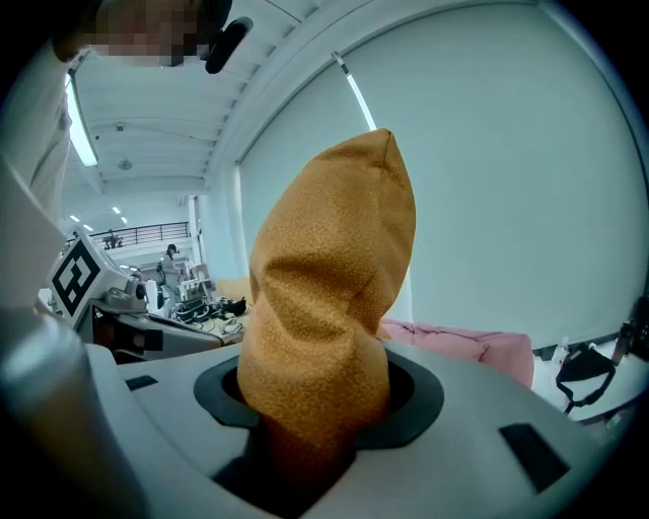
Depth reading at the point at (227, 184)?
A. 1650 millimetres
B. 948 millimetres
A
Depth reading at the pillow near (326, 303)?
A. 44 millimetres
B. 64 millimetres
B
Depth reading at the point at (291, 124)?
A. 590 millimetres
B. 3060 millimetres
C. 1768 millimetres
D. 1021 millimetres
D
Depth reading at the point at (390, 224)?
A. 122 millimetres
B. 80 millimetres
B
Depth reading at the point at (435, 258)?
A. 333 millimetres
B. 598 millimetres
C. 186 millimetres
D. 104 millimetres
B
